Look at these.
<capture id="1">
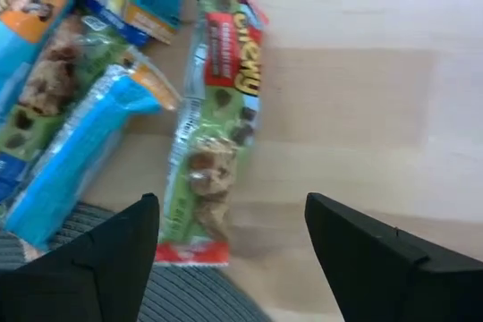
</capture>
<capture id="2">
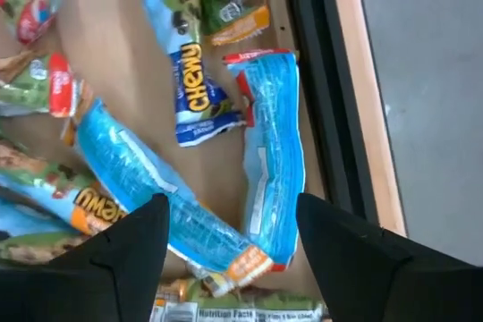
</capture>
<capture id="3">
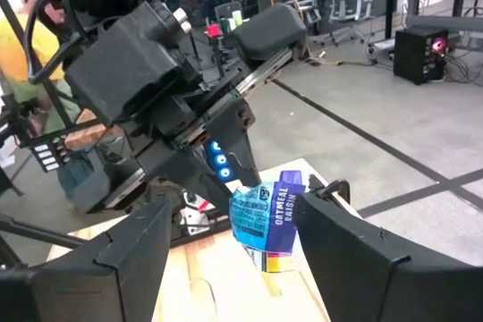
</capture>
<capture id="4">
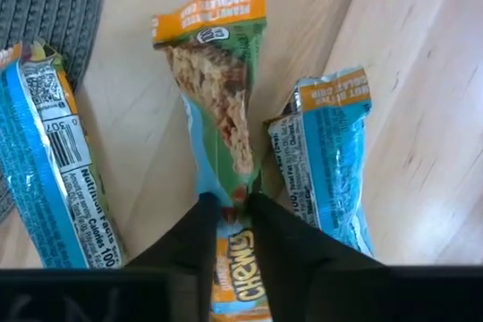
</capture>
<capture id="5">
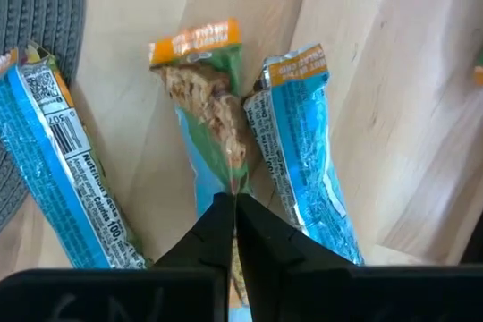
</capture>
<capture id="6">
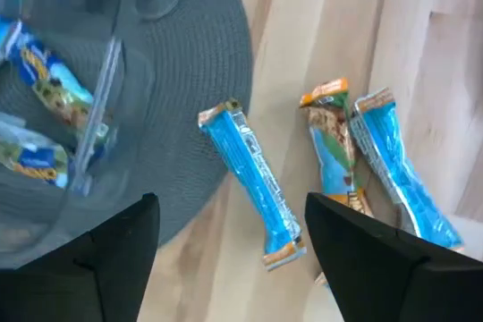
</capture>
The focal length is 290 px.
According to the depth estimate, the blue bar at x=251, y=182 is 21.5 centimeters from the camera.
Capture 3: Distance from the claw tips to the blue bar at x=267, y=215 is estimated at 1.6 centimeters.
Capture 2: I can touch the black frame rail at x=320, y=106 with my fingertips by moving 4.7 centimeters right, 2.7 centimeters up and 6.0 centimeters forward.
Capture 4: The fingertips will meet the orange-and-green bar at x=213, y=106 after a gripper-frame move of 1.0 centimeters left, 3.8 centimeters up and 0.3 centimeters back.
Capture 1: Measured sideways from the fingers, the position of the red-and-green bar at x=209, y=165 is 1.2 centimeters left.
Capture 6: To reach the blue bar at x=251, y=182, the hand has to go right.
